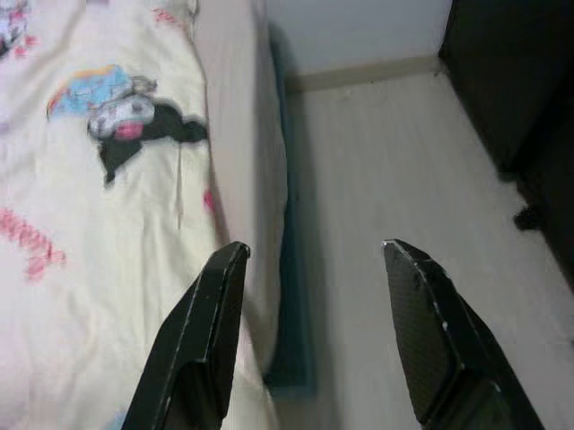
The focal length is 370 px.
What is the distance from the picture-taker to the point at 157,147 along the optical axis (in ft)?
1.674

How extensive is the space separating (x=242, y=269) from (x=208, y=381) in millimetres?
38

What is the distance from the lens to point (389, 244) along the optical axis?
111mm

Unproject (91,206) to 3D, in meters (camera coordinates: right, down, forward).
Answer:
(-0.249, -0.010, 0.453)

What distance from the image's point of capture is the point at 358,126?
3.418 ft

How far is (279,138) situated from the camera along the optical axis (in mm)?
693

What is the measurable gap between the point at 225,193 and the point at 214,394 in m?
0.438

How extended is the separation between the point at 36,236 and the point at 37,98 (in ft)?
0.949

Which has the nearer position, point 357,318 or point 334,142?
point 357,318

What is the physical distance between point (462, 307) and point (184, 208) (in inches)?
16.28

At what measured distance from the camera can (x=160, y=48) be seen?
2.148ft

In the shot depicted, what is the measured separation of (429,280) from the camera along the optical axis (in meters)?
0.082

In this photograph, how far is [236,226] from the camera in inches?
18.71

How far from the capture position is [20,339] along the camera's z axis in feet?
1.257

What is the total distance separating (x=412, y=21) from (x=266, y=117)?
0.621 m

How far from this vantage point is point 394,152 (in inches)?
38.39

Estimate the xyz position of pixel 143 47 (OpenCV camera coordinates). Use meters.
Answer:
(-0.264, -0.296, 0.652)

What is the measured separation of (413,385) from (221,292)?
0.167 feet

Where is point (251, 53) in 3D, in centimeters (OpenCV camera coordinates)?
(-7.6, -29.9, 68.4)

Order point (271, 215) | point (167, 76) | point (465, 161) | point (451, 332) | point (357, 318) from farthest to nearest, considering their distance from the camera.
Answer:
point (465, 161), point (357, 318), point (167, 76), point (271, 215), point (451, 332)

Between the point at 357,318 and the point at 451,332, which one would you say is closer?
the point at 451,332

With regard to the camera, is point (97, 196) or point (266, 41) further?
point (266, 41)

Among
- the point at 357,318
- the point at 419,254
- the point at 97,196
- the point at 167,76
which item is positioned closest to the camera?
the point at 419,254
